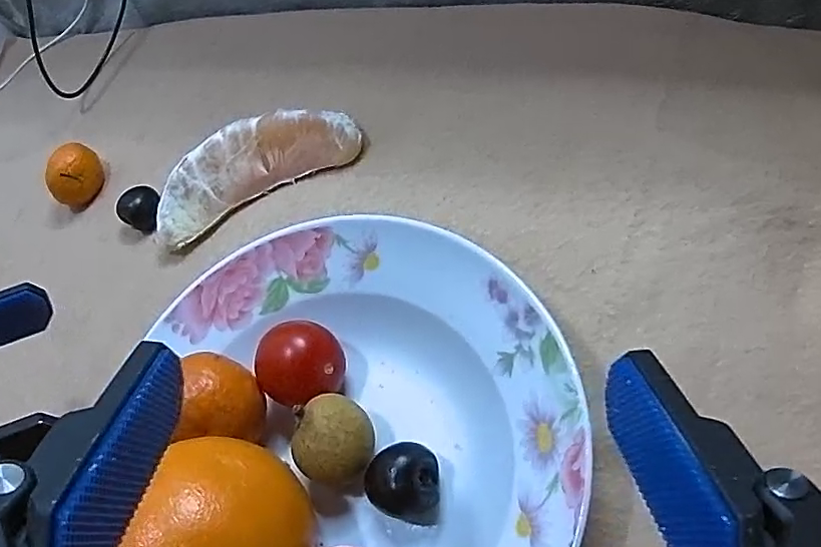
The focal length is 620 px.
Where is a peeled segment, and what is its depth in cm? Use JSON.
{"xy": [256, 168], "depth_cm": 28.6}
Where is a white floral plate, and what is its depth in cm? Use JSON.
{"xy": [486, 319], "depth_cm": 18.6}
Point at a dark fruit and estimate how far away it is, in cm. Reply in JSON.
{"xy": [403, 481], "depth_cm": 16.7}
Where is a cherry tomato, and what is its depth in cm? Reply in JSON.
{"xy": [298, 361], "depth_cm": 19.9}
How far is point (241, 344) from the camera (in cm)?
22.8
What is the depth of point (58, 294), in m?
0.31
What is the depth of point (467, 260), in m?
0.19
